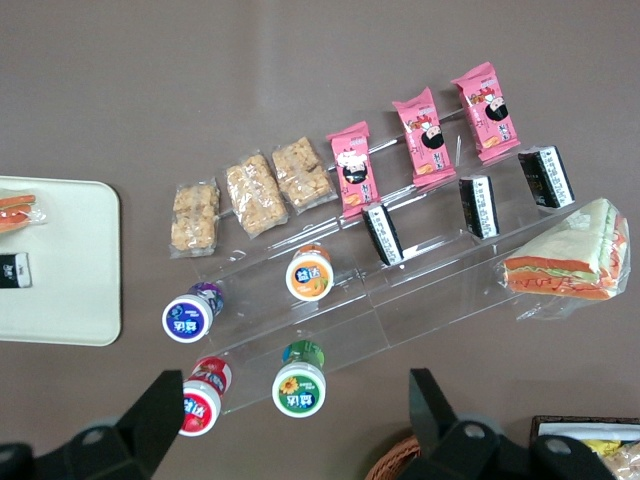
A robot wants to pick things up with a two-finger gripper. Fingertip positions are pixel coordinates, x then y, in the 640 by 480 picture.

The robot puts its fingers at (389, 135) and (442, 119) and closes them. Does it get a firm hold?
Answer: Yes

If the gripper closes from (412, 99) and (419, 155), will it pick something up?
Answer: No

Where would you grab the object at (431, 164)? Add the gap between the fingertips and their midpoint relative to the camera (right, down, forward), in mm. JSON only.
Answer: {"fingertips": [[392, 143], [443, 123]], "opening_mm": 78, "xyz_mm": [134, -154, 551]}

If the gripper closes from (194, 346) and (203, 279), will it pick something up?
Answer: Yes

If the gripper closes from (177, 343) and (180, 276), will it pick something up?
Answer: Yes

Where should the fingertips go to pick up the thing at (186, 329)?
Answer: [[173, 290], [216, 334]]

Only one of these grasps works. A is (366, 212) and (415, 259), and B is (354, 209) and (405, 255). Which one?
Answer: B

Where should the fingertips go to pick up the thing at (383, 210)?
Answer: [[361, 239], [399, 225]]

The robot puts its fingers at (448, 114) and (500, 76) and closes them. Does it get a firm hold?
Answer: Yes

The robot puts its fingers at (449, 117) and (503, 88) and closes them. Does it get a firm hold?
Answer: Yes

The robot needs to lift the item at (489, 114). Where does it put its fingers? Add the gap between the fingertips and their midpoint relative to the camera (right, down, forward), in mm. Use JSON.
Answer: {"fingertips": [[455, 131], [512, 114]], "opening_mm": 84, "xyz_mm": [228, -168, 549]}

